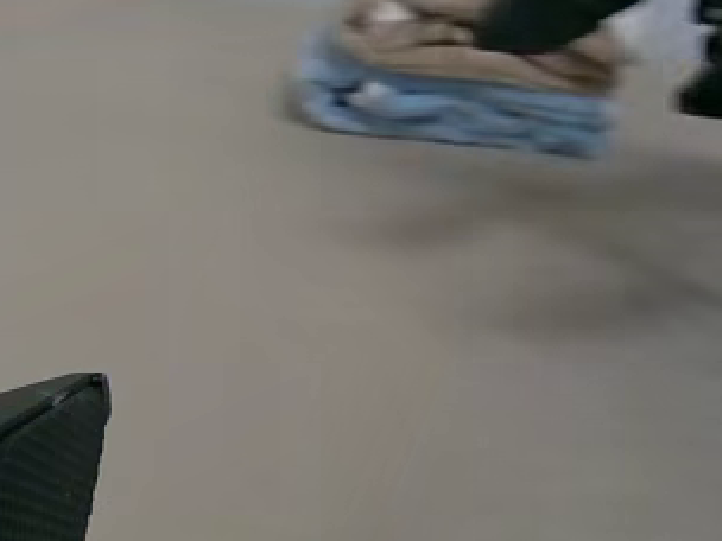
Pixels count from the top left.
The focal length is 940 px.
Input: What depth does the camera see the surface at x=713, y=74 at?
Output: 271 millimeters
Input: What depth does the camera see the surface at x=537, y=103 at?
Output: 441 millimeters
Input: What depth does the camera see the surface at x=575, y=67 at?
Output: 431 millimeters
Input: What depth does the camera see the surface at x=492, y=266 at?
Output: 331 millimeters
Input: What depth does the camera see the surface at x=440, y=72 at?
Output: 435 millimeters
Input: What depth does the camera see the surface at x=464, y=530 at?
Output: 207 millimeters
